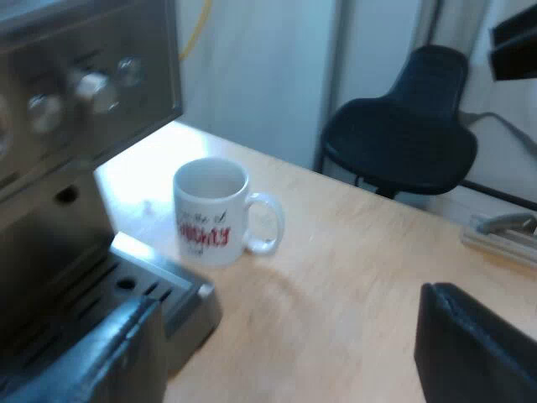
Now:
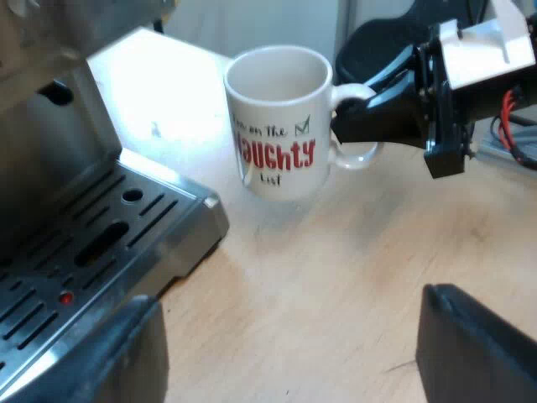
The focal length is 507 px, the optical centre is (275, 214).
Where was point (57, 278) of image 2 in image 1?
hidden
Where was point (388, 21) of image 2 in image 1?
[370, 102]
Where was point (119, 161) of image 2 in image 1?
[112, 248]
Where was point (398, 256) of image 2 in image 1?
[392, 348]
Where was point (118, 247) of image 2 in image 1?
hidden
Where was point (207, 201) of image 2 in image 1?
[201, 290]
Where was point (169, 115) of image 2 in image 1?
[161, 195]
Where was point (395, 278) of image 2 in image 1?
[390, 372]
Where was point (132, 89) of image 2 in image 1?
[125, 168]
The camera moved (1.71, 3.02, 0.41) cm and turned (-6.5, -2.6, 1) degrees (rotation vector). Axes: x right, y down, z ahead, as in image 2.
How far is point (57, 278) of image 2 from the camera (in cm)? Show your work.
Match in image 1: hidden, so can't triangulate
Depth ≈ 40.1 cm
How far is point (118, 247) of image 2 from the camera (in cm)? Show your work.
Match in image 1: hidden, so can't triangulate
Depth ≈ 42.4 cm
